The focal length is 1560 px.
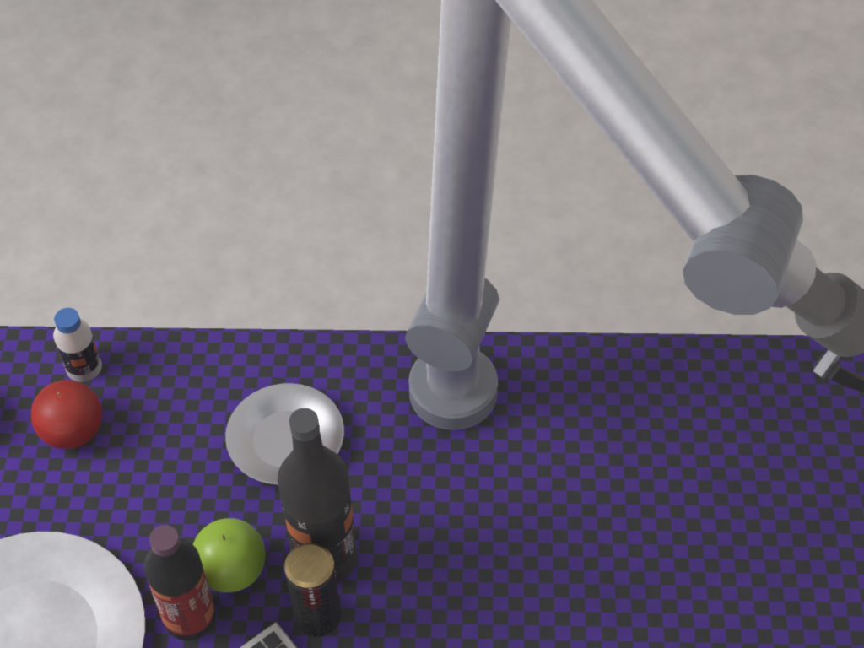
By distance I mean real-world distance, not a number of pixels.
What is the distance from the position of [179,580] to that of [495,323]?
57.76 inches

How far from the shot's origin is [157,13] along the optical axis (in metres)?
3.559

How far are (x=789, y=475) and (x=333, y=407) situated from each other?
559 mm

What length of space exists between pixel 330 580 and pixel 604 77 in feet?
2.144

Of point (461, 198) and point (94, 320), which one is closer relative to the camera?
point (461, 198)

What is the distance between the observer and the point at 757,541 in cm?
182.8

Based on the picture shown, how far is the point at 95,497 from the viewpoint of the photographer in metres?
1.875

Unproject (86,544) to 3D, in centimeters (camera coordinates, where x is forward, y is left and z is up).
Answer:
(181.9, 40.3, -25.7)

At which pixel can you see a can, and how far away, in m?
(313, 589), 1.663 m

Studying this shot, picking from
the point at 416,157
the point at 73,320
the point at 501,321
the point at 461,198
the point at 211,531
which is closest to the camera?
the point at 461,198

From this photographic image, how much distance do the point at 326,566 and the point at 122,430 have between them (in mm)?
396

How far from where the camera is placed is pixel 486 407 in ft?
6.265

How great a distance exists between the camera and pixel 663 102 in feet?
4.354

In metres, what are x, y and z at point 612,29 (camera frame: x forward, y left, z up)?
(1.328, -0.154, 0.250)

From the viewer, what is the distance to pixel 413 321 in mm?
1793

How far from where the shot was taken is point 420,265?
10.260 ft

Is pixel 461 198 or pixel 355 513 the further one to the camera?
pixel 355 513

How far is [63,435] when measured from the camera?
1.864 meters
